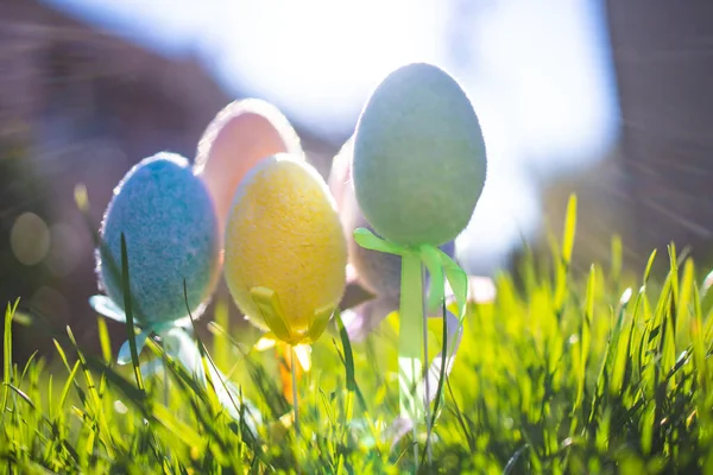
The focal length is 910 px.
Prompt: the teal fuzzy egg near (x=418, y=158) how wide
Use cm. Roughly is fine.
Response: 4 cm.

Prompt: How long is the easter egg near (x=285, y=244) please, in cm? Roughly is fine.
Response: 6 cm.

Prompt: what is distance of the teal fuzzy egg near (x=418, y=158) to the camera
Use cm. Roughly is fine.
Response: 28 cm.

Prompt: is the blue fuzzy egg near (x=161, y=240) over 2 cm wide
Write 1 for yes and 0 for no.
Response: 1

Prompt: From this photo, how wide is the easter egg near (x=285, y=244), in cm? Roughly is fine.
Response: 4 cm.

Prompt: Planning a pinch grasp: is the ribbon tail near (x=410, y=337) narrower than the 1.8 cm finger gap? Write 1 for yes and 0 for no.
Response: 1

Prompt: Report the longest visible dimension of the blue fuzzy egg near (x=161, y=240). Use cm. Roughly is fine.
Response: 6 cm.

